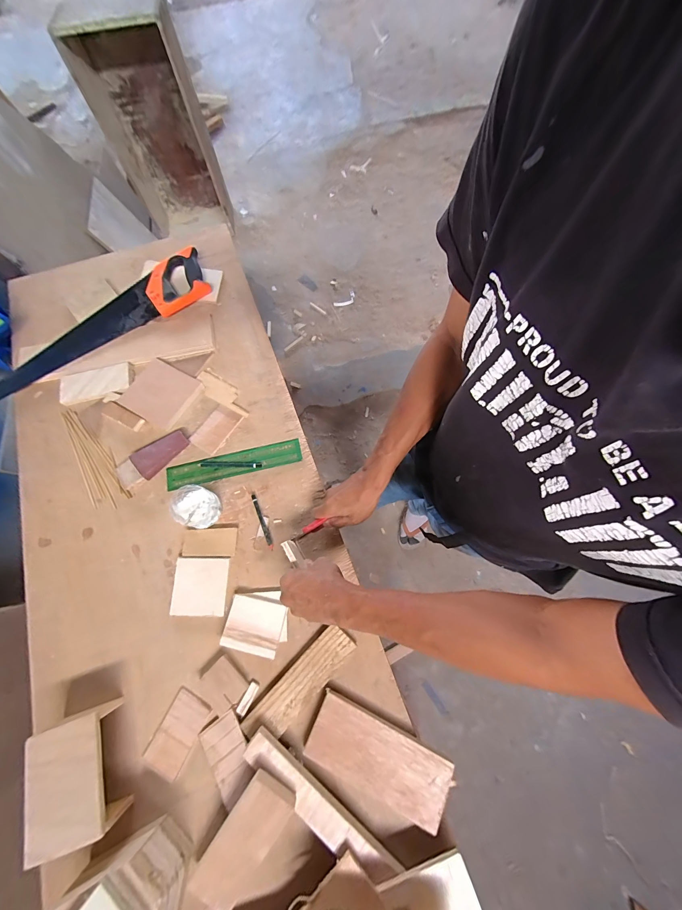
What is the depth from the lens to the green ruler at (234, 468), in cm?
59.4
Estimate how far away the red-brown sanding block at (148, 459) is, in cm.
58.4
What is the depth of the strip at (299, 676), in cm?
47.3
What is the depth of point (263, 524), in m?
0.552
